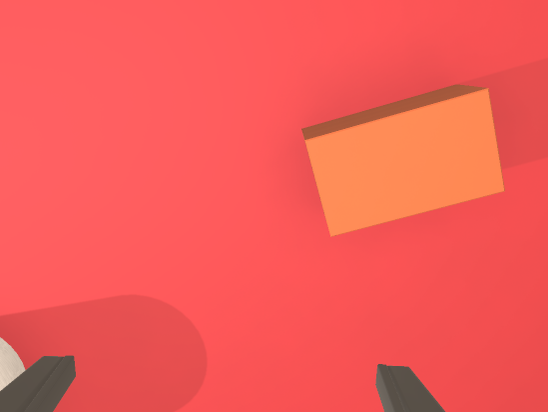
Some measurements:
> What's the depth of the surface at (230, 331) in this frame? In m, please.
The surface at (230, 331) sits about 0.314 metres away.
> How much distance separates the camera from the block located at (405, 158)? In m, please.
Looks like 0.239 metres.
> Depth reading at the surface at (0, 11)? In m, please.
Estimated at 0.267 metres.
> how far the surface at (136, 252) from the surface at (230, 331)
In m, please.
0.076 metres
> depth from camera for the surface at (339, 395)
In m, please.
The surface at (339, 395) sits about 0.326 metres away.
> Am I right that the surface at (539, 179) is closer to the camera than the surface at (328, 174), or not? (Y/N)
N
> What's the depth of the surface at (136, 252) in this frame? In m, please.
Approximately 0.301 metres.
